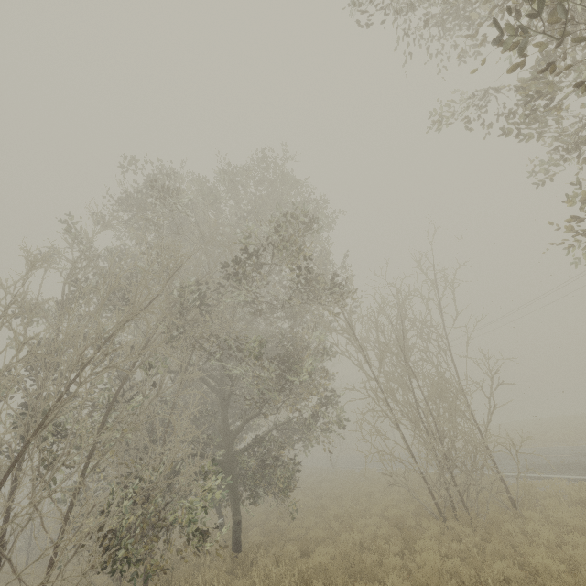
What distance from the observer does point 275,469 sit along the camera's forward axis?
11.9 m

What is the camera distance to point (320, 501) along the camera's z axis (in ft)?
55.4

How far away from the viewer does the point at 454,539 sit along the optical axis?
904cm

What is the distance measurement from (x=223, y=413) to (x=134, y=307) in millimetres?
7619

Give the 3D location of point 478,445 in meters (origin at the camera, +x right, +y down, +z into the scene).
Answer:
(6.41, 5.27, 10.13)

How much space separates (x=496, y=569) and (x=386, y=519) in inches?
217

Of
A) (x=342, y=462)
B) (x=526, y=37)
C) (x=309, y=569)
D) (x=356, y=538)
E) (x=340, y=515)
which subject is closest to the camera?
(x=526, y=37)

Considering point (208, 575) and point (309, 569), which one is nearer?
point (309, 569)

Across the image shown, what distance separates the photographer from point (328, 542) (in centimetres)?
1077

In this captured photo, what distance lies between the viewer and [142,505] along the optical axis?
25.8 feet

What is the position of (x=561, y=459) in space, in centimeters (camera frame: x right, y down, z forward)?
(1376, 851, 1500)

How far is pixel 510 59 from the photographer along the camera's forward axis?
5.17 m

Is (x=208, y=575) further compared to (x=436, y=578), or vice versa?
(x=208, y=575)

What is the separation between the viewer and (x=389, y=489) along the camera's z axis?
650 inches

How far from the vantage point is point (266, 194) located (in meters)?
14.5

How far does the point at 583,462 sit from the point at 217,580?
1643 cm

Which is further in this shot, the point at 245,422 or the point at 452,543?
the point at 245,422

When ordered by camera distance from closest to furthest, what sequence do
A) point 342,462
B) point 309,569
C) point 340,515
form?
point 309,569 → point 340,515 → point 342,462

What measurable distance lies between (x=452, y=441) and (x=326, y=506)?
25.1 ft

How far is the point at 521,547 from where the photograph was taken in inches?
310

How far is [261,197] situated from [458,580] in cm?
1463

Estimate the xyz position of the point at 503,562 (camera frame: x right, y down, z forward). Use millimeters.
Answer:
(4970, 6377, 6930)
